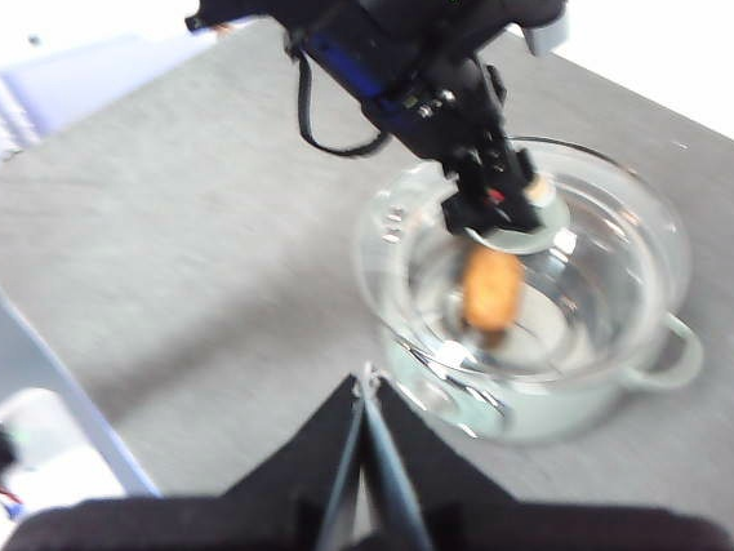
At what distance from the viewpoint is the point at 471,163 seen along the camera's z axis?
1.250ft

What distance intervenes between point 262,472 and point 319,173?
0.689 metres

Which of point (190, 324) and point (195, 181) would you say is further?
point (195, 181)

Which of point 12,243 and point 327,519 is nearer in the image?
point 327,519

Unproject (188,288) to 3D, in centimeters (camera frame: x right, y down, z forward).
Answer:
(-20.3, 1.5, 66.4)

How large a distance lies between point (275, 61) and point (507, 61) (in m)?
0.348

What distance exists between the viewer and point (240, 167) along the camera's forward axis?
766 mm

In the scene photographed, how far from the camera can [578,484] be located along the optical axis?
52.9 cm

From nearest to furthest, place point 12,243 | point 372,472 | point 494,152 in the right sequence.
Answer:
point 372,472, point 494,152, point 12,243

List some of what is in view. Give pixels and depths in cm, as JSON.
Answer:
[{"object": "pot", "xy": [528, 341], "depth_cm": 58.4}, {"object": "potato", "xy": [489, 290], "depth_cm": 52.2}]

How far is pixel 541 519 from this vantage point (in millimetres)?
57

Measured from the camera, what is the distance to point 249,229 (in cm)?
70.9

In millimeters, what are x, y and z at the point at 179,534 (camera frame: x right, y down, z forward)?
(-17, 24, 53)

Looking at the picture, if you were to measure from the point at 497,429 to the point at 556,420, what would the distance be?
2.00 inches

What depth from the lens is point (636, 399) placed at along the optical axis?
22.47 inches

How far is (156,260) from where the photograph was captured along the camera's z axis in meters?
0.687

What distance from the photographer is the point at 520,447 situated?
1.804 ft

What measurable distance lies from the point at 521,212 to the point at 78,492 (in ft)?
1.591
